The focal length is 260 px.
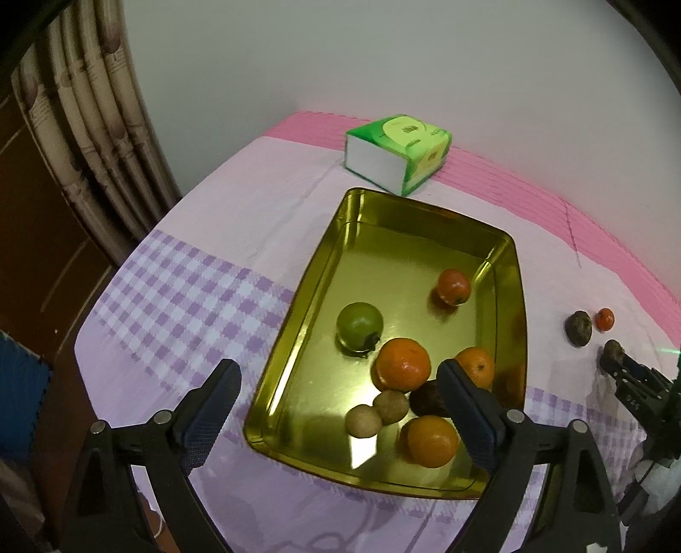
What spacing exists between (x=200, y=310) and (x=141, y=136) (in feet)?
2.98

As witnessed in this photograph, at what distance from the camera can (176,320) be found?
0.21m

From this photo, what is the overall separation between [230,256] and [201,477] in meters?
0.21

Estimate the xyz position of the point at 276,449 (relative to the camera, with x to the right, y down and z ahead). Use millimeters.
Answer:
(-45, 116, 161)

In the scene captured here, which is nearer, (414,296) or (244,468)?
(244,468)

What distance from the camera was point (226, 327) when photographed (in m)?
0.21

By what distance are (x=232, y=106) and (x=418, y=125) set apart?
0.50m

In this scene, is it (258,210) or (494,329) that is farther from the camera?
(258,210)

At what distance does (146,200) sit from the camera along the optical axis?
787 millimetres

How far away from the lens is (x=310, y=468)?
135 mm

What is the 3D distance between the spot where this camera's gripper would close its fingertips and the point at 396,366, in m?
0.06

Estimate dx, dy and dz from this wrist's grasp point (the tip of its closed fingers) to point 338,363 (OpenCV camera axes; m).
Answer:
(0.000, 0.023, 0.070)

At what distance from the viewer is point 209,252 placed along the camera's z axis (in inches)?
10.06

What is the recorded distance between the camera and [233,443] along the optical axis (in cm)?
16.3

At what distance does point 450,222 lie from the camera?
23.7 cm

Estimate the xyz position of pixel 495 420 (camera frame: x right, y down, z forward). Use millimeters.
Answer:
(49, 41, 65)

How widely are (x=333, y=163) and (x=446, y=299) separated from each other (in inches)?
9.95

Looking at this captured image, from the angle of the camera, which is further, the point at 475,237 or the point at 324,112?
the point at 324,112

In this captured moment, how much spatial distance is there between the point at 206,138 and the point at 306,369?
2.565ft

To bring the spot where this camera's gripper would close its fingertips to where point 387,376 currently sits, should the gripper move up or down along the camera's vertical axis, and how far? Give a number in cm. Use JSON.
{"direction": "down", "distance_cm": 2.5}

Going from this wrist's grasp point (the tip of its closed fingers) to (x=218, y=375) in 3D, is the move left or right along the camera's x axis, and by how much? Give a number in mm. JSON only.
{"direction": "left", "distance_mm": 47}

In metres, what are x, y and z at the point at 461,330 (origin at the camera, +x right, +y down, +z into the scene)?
(0.111, 0.037, 0.217)

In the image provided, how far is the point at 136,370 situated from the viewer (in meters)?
0.18

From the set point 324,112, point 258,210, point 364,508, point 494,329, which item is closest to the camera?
point 364,508

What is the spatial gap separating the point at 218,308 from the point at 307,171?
0.22 m

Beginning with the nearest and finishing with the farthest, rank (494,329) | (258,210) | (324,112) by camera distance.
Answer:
1. (494,329)
2. (258,210)
3. (324,112)

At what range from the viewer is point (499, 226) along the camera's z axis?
294mm
